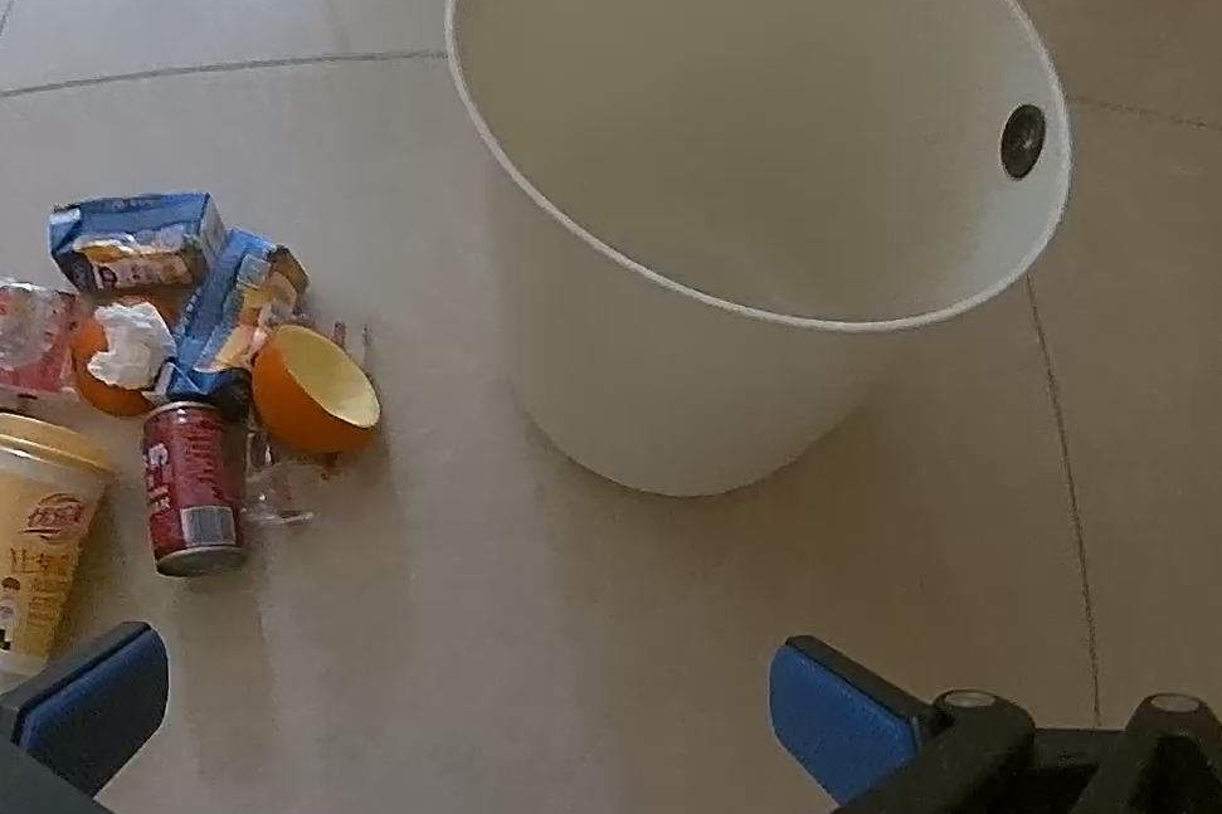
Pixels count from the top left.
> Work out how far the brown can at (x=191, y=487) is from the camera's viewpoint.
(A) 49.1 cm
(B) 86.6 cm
(A) 49.1 cm
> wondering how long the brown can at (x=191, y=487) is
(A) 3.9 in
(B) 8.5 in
(A) 3.9 in
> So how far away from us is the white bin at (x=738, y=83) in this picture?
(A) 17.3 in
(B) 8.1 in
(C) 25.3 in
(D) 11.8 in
(A) 17.3 in
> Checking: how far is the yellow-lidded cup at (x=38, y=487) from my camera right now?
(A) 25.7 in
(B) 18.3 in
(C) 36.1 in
(B) 18.3 in
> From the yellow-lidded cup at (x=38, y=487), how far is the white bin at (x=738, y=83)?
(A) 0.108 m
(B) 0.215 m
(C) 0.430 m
(C) 0.430 m
